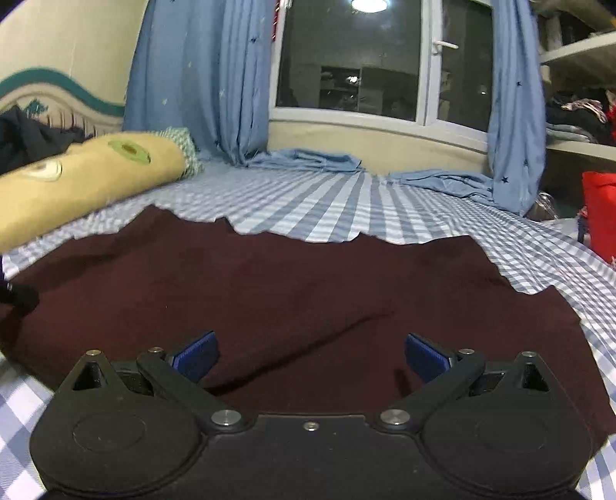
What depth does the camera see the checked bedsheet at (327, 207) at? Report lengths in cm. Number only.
63.4
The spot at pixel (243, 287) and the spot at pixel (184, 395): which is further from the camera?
spot at pixel (243, 287)
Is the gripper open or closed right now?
The gripper is open, with its two fingers wide apart.
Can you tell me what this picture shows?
A dark brown piece of fabric is spread out on a bed with a checked sheet, in front of a curtained window, with a black gripper with blue-tipped fingers in the foreground.
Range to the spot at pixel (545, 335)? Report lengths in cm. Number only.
18.6
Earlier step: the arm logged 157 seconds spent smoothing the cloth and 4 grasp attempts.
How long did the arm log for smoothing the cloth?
It logged 157 seconds for smoothing the cloth.
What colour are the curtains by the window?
The curtains are blue.
